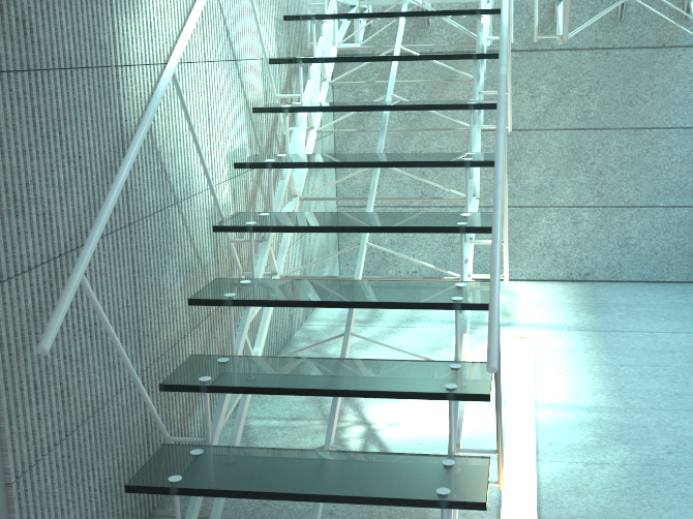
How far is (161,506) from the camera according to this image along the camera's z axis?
2.61 m

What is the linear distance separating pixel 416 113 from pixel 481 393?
2829 millimetres

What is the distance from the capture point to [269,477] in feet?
7.07

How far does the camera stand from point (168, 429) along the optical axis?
267 cm

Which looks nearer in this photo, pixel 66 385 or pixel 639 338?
pixel 66 385

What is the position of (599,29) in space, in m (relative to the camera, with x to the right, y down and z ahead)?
(1.27, -1.15, 4.53)

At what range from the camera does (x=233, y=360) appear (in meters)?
2.49

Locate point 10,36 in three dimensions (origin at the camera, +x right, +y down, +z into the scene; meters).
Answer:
(-0.67, -0.45, 1.85)

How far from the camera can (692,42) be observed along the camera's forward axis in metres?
4.46

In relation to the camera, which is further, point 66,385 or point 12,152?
point 66,385

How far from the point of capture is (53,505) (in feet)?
6.67

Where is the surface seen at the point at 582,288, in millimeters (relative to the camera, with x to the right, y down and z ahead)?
(1220, 152, 4689)

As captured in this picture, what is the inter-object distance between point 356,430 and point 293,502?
515 mm

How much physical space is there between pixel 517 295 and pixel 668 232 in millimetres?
868

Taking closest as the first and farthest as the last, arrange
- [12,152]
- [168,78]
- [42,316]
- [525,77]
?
[12,152] < [42,316] < [168,78] < [525,77]

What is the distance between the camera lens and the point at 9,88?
1849mm

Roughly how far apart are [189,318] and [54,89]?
1.01 metres

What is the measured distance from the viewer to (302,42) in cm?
421

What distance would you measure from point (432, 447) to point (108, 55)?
1532 mm

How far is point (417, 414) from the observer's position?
317 centimetres

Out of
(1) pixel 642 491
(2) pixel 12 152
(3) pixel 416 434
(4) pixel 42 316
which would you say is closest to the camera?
(2) pixel 12 152

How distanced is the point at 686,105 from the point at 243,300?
9.76 feet

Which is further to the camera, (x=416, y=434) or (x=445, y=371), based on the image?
(x=416, y=434)
